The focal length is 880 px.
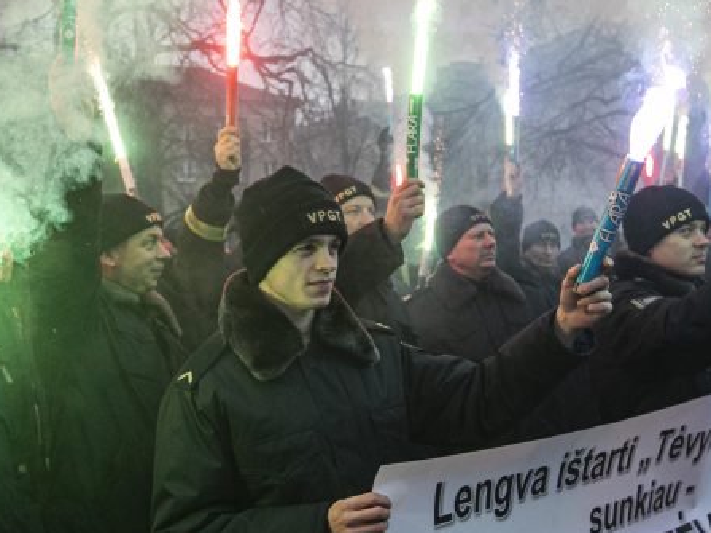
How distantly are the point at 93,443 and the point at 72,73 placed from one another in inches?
53.1

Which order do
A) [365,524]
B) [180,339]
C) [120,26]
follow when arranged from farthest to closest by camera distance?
[120,26] → [180,339] → [365,524]

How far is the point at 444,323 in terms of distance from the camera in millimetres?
4960

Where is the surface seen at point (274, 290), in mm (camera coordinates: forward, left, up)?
(2819, 265, -78)

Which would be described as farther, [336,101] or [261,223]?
[336,101]

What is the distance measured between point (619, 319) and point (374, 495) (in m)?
1.61

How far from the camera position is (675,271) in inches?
151

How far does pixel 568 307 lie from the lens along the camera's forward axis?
2.64 m

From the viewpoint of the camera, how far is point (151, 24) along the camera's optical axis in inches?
709

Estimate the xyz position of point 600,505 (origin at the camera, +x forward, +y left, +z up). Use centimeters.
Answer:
(312, -85, -83)

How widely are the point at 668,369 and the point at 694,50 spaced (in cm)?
1004

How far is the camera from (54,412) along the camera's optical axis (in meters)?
3.21

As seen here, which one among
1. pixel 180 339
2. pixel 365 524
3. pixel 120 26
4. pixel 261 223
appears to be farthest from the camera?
pixel 120 26

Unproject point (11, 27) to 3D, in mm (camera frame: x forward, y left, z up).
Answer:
(19030, 7618, 5284)

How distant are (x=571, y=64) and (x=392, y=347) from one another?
23632 millimetres

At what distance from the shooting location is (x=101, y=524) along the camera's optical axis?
3.12 m

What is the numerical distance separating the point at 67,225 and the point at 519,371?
1696mm

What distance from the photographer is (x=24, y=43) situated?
18.7 meters

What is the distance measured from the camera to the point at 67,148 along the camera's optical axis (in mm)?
3195

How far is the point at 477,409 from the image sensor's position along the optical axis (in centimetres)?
291

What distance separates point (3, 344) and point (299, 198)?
4.63ft

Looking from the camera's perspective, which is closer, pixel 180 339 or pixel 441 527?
pixel 441 527

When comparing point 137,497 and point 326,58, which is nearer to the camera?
point 137,497
